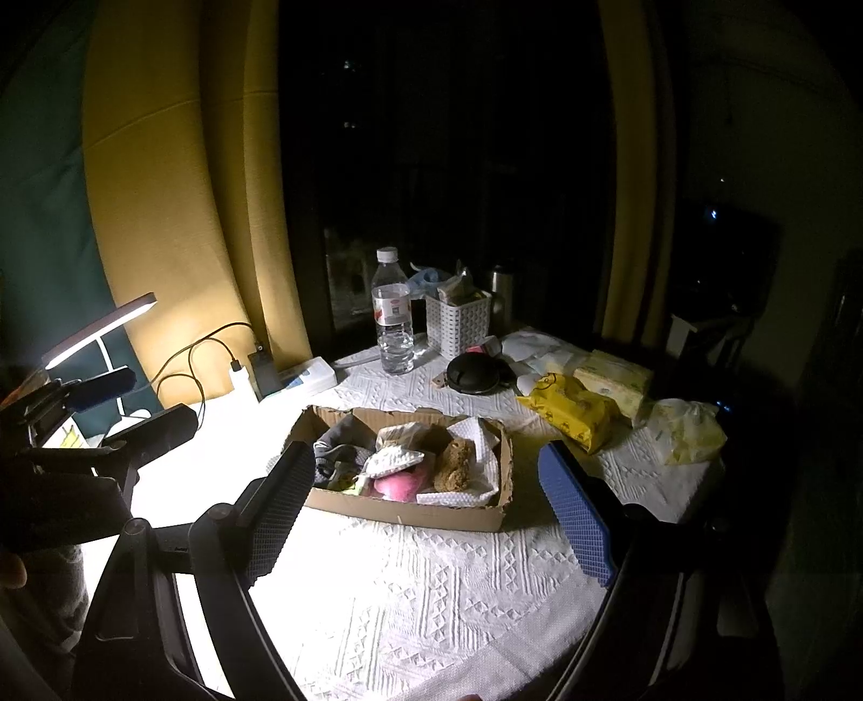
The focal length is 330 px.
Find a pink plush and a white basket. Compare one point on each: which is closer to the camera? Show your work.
Pink plush: at (403, 485), depth ≈ 35.2 cm
White basket: at (453, 329), depth ≈ 59.8 cm
Compare the depths: 35.2 < 59.8
Closer to the camera: pink plush
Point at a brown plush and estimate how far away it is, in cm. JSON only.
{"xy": [453, 463], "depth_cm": 36.1}
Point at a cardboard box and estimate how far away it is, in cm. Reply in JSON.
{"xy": [316, 419], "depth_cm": 42.8}
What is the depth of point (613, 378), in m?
0.45
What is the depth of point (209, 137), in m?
0.30
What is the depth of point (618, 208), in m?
0.66
